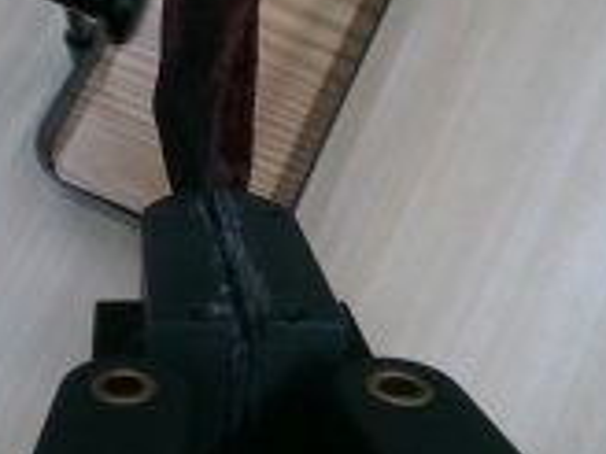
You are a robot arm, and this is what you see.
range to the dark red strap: 131 millimetres
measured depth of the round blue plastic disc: not in the image
